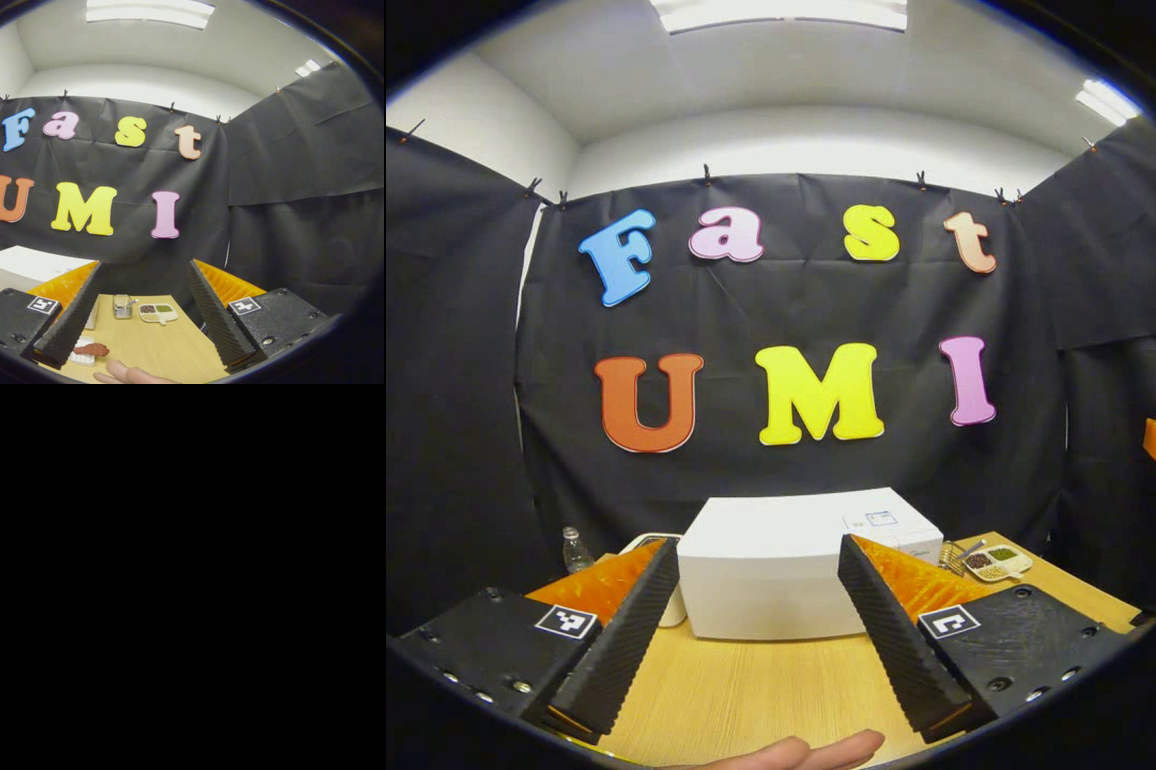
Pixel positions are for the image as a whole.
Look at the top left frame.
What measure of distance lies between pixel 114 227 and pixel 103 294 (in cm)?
42.6

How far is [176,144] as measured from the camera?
106.3 cm

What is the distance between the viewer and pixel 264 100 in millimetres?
856

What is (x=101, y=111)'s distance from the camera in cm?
91.3

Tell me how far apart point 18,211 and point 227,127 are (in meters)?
1.531

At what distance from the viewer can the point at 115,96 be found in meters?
1.082

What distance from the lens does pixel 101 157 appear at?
858 mm

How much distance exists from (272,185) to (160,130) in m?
0.791

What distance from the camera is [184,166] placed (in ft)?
3.473

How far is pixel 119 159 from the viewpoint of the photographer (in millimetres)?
899

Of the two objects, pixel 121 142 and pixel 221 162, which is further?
pixel 221 162

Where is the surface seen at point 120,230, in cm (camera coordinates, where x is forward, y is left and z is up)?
(82.3, 37.1, -23.9)

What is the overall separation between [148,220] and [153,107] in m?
0.883

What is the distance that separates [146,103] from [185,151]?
19.96 inches

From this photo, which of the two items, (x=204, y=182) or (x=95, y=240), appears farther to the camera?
(x=204, y=182)

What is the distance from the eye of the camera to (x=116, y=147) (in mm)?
907

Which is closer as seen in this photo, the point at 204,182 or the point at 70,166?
the point at 70,166

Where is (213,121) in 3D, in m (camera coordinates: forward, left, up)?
(1.241, -0.203, 0.614)

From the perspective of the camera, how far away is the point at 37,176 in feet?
2.148

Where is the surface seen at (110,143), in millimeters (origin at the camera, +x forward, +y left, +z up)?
(896, 471, 340)

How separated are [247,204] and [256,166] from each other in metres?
0.249
